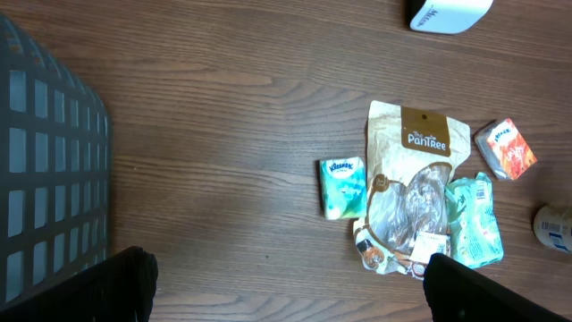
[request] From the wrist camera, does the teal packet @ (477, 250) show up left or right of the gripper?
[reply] Right
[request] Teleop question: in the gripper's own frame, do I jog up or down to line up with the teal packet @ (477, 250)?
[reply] Down
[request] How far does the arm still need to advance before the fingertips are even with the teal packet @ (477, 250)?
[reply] 224 millimeters
